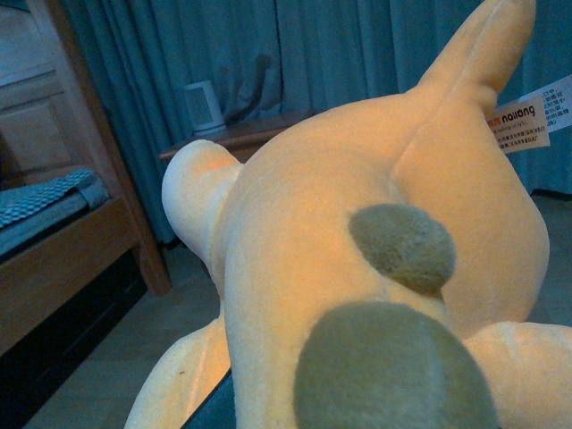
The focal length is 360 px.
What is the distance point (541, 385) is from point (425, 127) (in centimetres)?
8.5

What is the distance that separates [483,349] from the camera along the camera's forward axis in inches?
4.06

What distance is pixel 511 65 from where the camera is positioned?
14.2 cm

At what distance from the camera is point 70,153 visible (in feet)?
3.691

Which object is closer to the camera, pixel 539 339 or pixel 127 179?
pixel 539 339

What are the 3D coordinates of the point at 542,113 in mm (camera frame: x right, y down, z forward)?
(112, -46, 154)

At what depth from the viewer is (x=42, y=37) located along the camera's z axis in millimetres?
966

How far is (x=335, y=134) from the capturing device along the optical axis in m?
0.113

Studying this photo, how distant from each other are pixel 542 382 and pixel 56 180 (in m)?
1.217

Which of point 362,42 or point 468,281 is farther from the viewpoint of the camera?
point 362,42

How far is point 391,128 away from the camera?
0.389ft

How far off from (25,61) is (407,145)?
1282 mm

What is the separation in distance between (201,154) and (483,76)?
11.9 centimetres

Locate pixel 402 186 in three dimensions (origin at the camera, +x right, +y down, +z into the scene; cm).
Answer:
(3.6, -1.0, 11.0)

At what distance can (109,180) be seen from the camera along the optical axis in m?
1.129

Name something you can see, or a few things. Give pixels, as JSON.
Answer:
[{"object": "plush animal", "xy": [340, 269]}]

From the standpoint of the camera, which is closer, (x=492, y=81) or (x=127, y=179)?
(x=492, y=81)

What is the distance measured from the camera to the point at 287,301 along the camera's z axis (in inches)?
2.36
